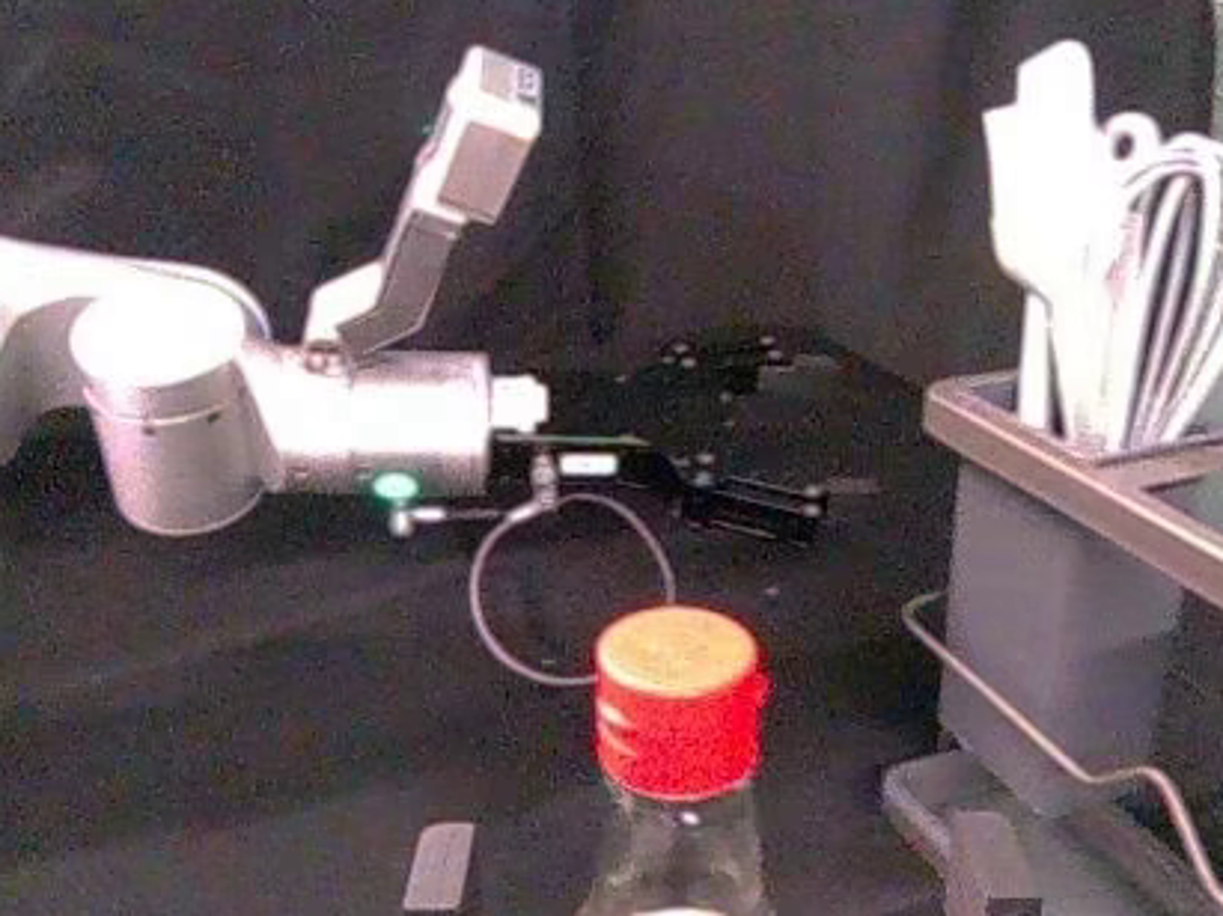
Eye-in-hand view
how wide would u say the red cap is Around 3.0 cm across.
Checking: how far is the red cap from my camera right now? About 20.4 cm from the camera.
